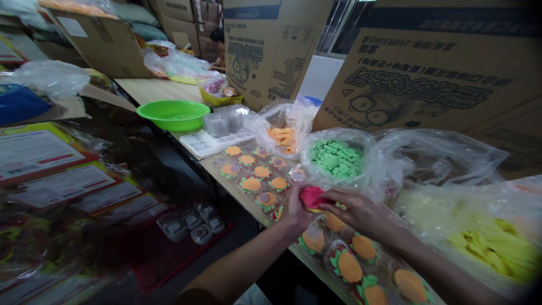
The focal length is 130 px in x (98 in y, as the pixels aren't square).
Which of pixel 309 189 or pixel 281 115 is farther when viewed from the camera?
pixel 281 115

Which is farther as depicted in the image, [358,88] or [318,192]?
[358,88]

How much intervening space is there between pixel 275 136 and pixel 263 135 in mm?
119

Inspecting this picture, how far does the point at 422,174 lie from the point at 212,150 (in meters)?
0.804

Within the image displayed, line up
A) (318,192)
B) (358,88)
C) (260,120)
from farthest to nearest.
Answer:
(260,120) > (358,88) > (318,192)

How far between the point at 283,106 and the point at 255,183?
492 mm

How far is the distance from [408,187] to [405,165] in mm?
115

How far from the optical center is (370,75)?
0.453 meters

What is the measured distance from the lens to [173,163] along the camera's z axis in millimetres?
1288

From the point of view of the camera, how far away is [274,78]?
2.166ft

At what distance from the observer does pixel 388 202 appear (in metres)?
0.502

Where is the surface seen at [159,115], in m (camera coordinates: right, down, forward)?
(-0.552, -0.256, 0.694)

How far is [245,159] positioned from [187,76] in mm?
1446

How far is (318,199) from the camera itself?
11.69 inches

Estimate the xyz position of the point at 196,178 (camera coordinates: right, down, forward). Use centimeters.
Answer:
(-59.1, 29.8, 114.0)

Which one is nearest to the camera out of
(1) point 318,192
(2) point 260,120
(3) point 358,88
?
(1) point 318,192

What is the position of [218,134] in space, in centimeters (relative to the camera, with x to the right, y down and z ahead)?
(-20.6, -10.7, 58.8)

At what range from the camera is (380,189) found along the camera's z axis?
426mm

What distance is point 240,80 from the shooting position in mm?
883

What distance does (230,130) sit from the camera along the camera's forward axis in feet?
2.107

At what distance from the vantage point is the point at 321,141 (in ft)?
2.157

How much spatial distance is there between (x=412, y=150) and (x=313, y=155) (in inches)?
14.63
